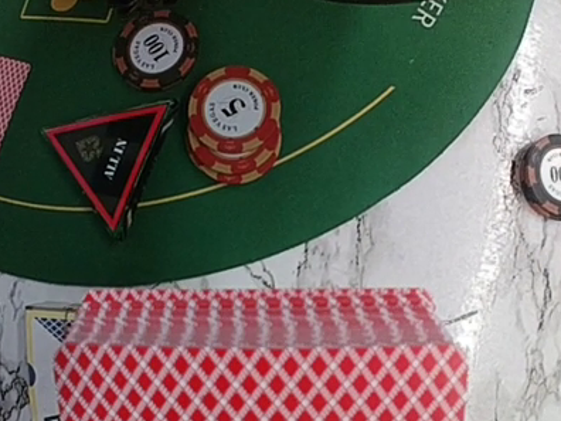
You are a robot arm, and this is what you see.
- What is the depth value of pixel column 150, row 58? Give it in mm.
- About 209 millimeters
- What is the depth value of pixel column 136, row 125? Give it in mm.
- About 207 millimeters
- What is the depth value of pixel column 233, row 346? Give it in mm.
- About 62 millimeters
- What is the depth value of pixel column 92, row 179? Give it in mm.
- About 205 millimeters
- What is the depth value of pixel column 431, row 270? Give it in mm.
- About 213 millimeters
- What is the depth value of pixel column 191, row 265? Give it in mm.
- About 213 millimeters
